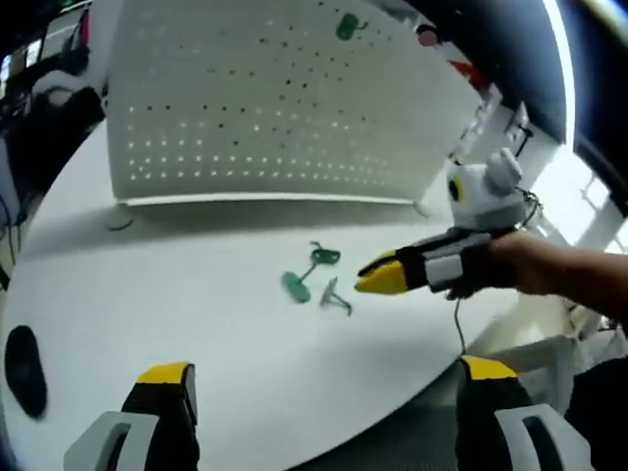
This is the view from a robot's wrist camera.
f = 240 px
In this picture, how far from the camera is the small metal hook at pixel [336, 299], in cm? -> 30.3cm.
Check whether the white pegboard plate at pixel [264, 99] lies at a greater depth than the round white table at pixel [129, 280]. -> Yes.
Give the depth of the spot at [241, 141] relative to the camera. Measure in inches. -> 12.6in.
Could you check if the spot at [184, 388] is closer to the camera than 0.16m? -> Yes.
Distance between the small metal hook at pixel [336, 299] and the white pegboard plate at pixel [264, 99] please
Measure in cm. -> 28.8cm.
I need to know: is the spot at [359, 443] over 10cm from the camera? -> Yes.
